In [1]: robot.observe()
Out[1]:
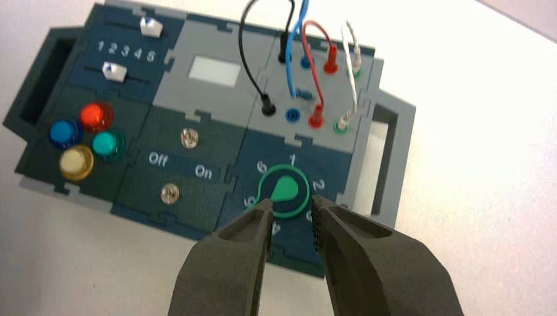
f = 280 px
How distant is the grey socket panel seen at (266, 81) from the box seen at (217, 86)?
4.8 cm
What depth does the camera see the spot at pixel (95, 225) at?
34.0 cm
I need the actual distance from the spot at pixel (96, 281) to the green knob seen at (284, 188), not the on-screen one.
26.7 cm
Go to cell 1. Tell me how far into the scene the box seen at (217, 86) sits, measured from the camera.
27.4 cm
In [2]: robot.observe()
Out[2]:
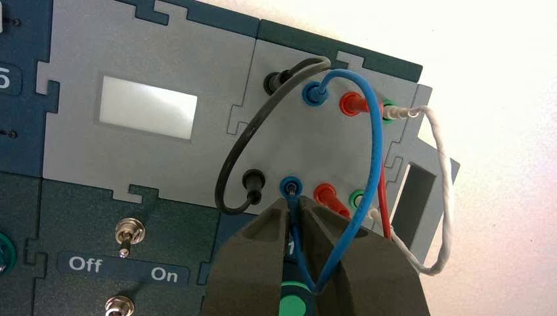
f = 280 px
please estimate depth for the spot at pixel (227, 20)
14.6 cm
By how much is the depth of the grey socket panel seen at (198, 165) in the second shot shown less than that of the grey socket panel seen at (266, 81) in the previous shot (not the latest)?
10.9 cm
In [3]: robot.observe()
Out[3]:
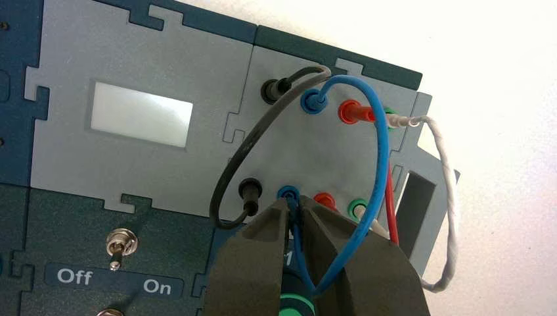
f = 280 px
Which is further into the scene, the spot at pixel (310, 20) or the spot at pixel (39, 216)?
the spot at pixel (310, 20)
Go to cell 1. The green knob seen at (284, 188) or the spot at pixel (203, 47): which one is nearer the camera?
the green knob seen at (284, 188)
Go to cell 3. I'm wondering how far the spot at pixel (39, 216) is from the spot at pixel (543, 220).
45.3 cm
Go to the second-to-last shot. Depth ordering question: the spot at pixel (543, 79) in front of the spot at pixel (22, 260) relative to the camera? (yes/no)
no
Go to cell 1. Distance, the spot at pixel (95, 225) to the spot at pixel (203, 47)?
25.1 cm
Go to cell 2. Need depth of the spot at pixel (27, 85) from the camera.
14.1 cm
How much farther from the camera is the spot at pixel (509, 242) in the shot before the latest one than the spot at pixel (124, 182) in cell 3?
15.8 cm
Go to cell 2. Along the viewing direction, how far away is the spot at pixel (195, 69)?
15.0 cm
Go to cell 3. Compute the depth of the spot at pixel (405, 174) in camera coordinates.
17.5 cm
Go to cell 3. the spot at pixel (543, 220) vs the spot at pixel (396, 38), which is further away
the spot at pixel (543, 220)
